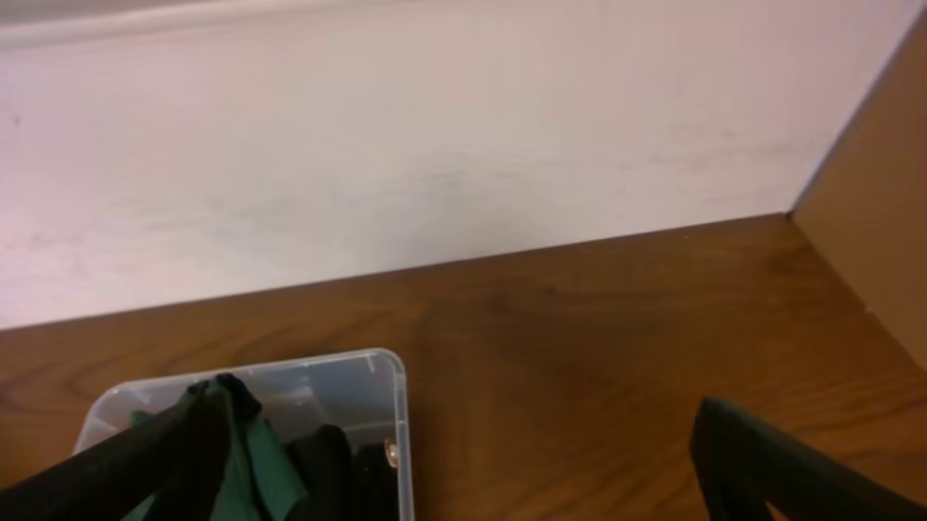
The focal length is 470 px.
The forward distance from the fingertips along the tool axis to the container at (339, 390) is 29.0 cm.
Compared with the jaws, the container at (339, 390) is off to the left.
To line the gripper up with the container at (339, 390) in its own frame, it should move 11.9 cm to the left and 23.5 cm down.
